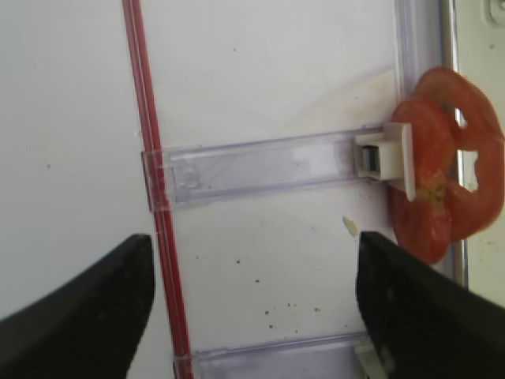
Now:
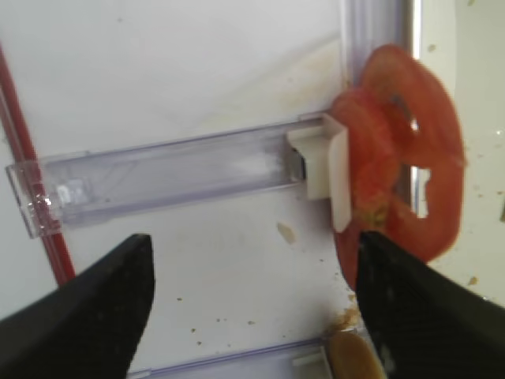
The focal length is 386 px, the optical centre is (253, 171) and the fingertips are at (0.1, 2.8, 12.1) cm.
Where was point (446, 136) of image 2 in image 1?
[489, 122]
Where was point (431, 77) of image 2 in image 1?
[472, 85]
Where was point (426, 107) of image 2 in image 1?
[471, 104]
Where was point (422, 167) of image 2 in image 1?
[471, 150]
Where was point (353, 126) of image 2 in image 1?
[415, 121]
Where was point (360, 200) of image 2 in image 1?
[423, 179]
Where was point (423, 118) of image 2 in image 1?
[469, 113]
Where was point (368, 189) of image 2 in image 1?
[430, 170]
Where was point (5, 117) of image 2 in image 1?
[145, 114]
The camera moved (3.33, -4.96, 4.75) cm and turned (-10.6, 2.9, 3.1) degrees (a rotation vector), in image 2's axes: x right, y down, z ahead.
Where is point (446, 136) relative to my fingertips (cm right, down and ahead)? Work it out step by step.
Same point in image 1: (489, 122)
Lens distortion: small
Without the rotation = (489, 122) rotated by (10.6, -2.9, -3.1) degrees = (468, 37)
Parallax in y = 37 − 136 = -99 px
Pixels from centre = 37 − 171 = -134 px
Depth = (focal length × move down − pixels from centre × move ahead) ÷ parallax = (386 × (-4.96) − (-134) × 4.75) ÷ (-99) = (-1914.56 − (-636.5)) ÷ (-99) = -1278.06 ÷ (-99) = 12.9 cm
Right of the camera = (x − centre x) × depth ÷ focal length = (446 − 253) × 12.9 ÷ 386 = 6.5 cm
Down from the camera = (y − centre y) × depth ÷ focal length = (136 − 171) × 12.9 ÷ 386 = -1.2 cm
From the fingertips = (right, down, depth) − fingertips = (6.5, -1.2, 12.9) − (0.1, 2.8, 12.1) = (6.4, -4.0, 0.8) cm
Is that point where the fingertips would close? no
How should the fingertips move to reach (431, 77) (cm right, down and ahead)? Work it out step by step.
Same point in image 1: (472, 85)
Lens distortion: small
Without the rotation = (472, 85) rotated by (10.6, -2.9, -3.1) degrees = (453, -2)
Parallax in y = -2 − 77 = -79 px
Pixels from centre = -2 − 171 = -173 px
Depth = (focal length × move down − pixels from centre × move ahead) ÷ parallax = (386 × (-4.96) − (-173) × 4.75) ÷ (-79) = (-1914.56 − (-821.75)) ÷ (-79) = -1092.81 ÷ (-79) = 13.8 cm
Right of the camera = (x − centre x) × depth ÷ focal length = (431 − 253) × 13.8 ÷ 386 = 6.4 cm
Down from the camera = (y − centre y) × depth ÷ focal length = (77 − 171) × 13.8 ÷ 386 = -3.4 cm
From the fingertips = (right, down, depth) − fingertips = (6.4, -3.4, 13.8) − (0.1, 2.8, 12.1) = (6.3, -6.2, 1.7) cm
Is that point where the fingertips would close? no
